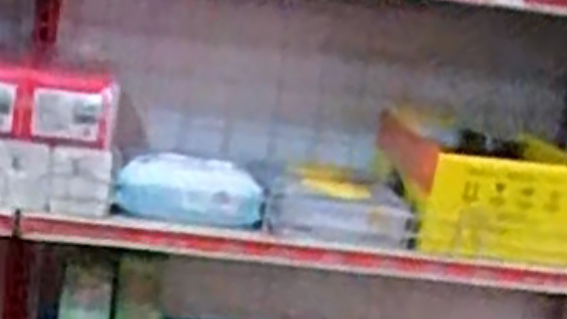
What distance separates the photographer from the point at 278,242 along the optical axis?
1490mm

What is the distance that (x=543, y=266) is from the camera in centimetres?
155.9

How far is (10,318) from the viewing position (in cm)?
175.6

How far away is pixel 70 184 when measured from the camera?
1.447 m

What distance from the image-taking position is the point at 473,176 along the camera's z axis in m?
1.492

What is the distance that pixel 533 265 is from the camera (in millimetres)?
1553

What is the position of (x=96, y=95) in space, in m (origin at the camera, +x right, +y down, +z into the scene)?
(-0.227, -0.079, 1.411)

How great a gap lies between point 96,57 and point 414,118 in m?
0.484

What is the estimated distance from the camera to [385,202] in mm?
1522

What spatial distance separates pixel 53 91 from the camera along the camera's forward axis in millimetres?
1386

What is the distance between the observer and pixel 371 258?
150.3cm

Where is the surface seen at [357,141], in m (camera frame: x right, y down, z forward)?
(0.110, -0.027, 1.775)

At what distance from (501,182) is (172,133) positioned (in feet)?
1.902

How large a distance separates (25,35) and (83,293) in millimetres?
371

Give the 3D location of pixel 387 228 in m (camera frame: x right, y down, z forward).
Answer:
(0.129, 0.087, 1.484)
